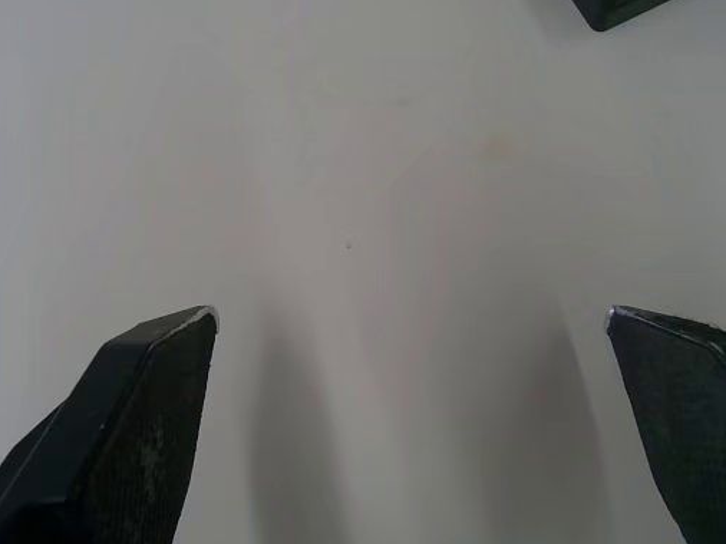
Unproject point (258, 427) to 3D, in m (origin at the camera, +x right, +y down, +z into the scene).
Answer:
(-0.023, 0.034, 0.122)

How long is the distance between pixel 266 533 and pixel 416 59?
4.47 inches

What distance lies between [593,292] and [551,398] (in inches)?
0.93

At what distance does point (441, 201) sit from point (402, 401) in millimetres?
45

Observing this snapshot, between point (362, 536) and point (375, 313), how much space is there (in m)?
0.04

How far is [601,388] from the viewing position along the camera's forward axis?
11.2cm

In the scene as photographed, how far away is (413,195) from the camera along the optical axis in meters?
0.13

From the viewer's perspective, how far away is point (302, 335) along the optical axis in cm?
12.6

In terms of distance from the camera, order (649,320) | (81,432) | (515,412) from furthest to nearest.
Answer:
1. (515,412)
2. (649,320)
3. (81,432)

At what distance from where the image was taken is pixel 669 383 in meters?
0.08

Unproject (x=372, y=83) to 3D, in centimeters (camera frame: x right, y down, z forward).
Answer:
(0.2, -4.6, 13.9)

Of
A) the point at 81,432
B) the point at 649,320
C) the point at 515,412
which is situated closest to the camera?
the point at 81,432

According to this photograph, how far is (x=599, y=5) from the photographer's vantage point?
0.413 ft

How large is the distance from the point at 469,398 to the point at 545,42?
8.6 centimetres

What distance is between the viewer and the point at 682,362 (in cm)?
7.8

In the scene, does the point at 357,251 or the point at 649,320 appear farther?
the point at 357,251

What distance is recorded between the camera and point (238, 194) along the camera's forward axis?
5.39 inches

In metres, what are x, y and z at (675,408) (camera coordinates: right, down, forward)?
(0.044, 0.019, 0.079)

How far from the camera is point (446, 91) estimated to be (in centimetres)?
13.5

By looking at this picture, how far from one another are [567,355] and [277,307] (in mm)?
63

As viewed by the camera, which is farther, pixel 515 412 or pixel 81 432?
pixel 515 412

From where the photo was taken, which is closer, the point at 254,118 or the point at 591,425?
the point at 591,425

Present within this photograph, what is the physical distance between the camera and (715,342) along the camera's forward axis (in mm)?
74
